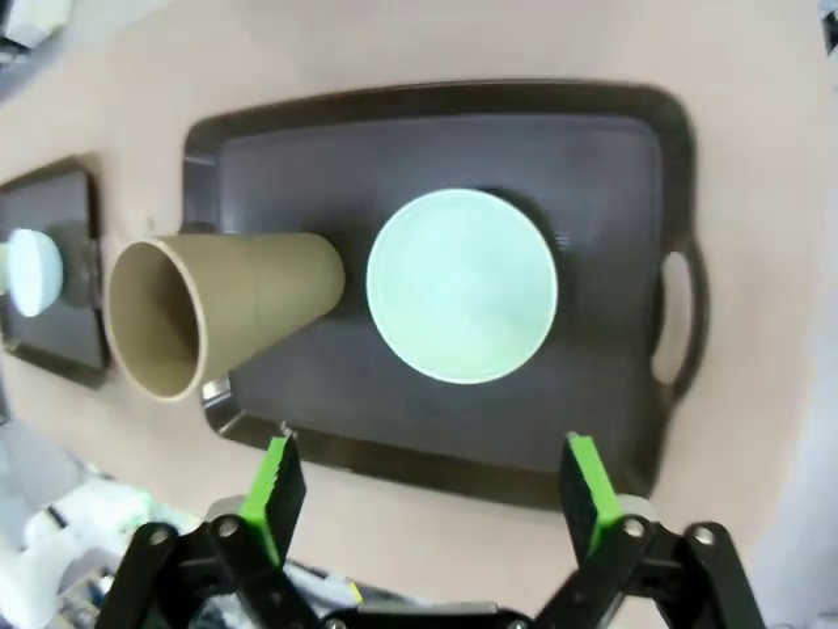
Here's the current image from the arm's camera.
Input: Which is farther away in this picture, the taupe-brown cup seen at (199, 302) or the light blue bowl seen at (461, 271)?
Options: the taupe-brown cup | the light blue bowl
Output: the light blue bowl
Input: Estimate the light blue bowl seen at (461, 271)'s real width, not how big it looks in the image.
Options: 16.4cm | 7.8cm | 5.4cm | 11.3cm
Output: 11.3cm
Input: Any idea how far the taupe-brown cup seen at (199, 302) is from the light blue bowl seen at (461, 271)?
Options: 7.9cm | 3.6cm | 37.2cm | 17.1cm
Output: 17.1cm
